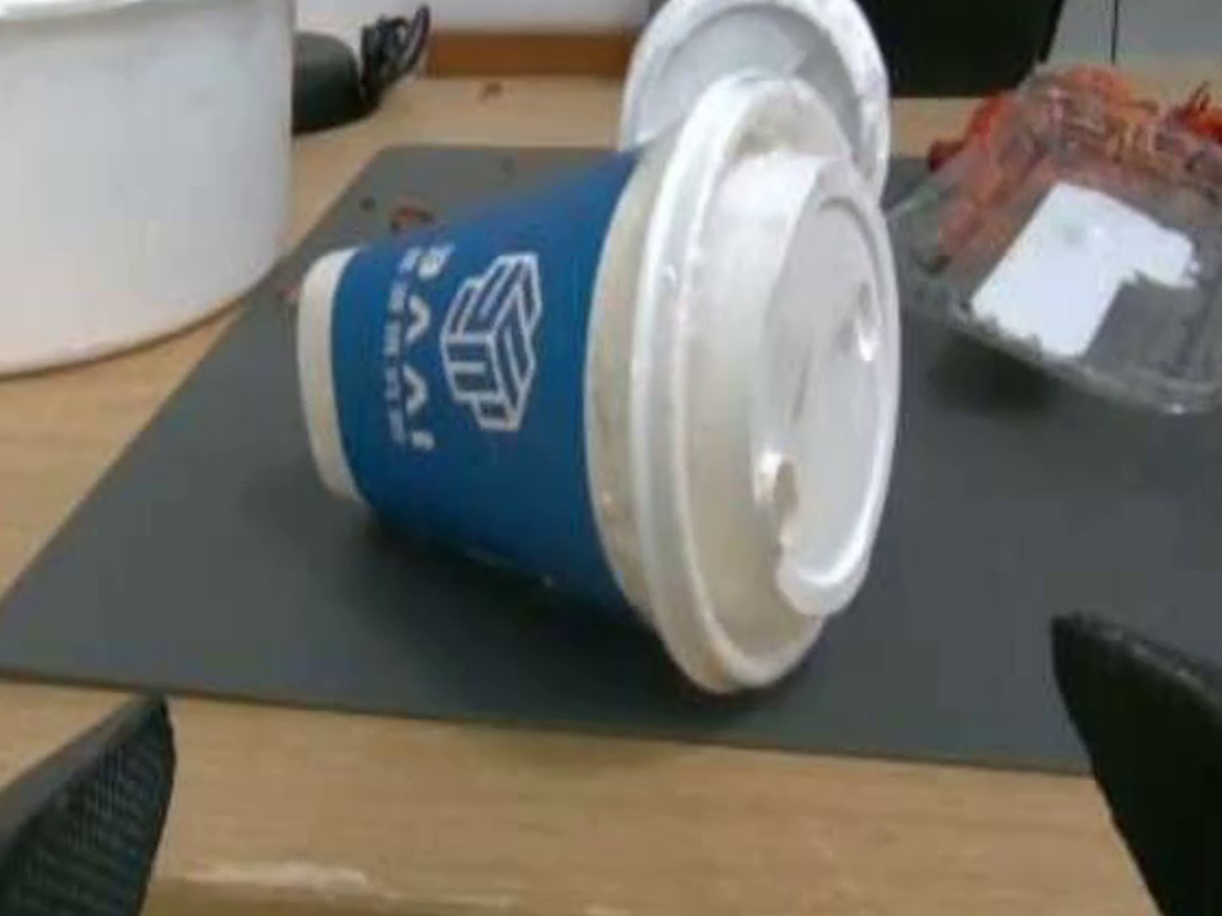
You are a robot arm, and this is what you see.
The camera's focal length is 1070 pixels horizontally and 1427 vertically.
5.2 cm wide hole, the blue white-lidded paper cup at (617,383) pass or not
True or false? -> False.
